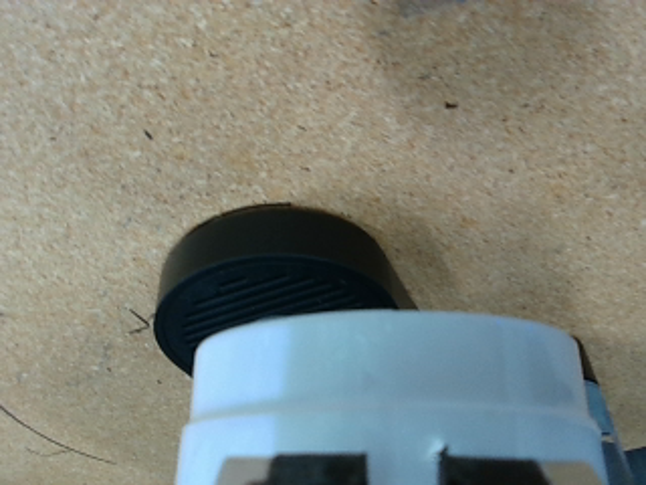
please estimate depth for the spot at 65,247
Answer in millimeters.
292 mm
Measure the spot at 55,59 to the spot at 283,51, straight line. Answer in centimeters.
8.1 cm
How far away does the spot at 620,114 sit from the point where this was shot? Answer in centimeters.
25.1 cm
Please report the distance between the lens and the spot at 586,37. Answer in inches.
8.9 in
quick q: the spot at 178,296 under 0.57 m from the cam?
yes
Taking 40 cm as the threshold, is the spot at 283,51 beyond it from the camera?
no
